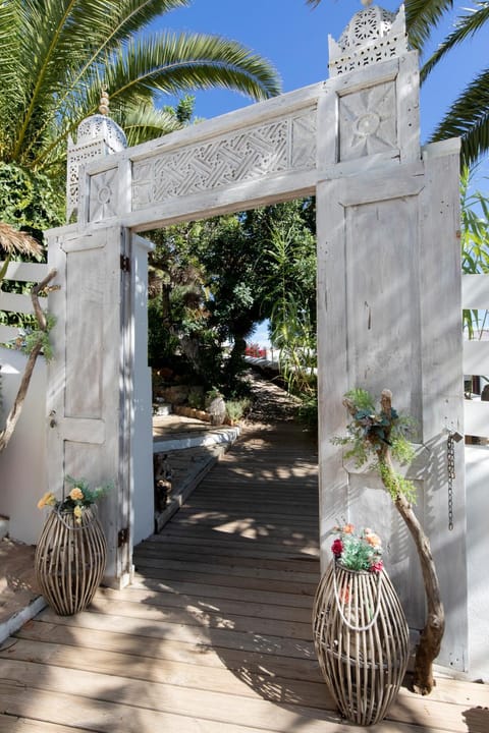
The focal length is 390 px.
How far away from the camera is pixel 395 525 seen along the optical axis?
5.92 feet

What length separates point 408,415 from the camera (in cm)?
178

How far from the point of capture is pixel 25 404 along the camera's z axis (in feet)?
9.91

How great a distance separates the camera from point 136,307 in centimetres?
315

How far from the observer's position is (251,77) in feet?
15.7

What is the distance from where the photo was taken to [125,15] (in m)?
4.21

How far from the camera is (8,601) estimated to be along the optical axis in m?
2.26

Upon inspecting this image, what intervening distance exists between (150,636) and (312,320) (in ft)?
16.8

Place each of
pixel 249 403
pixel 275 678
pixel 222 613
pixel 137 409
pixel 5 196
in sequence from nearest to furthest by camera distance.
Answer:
pixel 275 678, pixel 222 613, pixel 137 409, pixel 5 196, pixel 249 403

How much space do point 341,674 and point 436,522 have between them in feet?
2.39

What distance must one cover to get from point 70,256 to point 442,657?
313cm

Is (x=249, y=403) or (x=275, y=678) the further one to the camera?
(x=249, y=403)

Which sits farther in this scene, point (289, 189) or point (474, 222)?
point (474, 222)

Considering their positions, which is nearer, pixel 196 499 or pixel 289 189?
pixel 289 189

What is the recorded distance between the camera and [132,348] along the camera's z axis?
2.66 m

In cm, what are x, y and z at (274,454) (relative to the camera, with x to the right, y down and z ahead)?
(45, 132, 580)

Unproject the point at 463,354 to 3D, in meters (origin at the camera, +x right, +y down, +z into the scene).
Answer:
(0.98, -0.05, 1.74)

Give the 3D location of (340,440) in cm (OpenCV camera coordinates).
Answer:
(45, 35, 182)

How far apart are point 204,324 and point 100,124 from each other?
5.76 metres

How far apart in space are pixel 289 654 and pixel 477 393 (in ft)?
9.08

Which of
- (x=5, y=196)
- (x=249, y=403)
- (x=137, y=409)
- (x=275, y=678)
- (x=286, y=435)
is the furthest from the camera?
(x=249, y=403)

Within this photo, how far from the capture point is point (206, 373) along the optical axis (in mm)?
8281

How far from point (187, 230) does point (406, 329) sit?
291 inches
